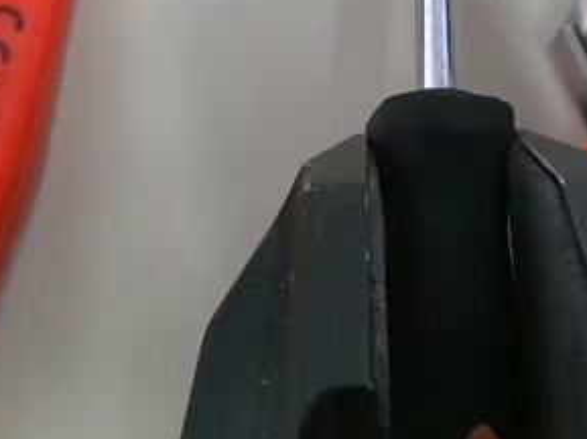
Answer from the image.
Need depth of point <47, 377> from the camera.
10.6 cm.
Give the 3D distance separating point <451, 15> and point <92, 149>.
5.3 cm.
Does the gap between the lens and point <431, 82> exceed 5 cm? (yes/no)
Yes.
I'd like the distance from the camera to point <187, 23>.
11.5 cm.
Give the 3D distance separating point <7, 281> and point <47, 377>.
1.3 cm.
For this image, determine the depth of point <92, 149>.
11.2 cm.
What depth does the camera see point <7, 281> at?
10.8 cm.
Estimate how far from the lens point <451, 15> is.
11.0 cm.
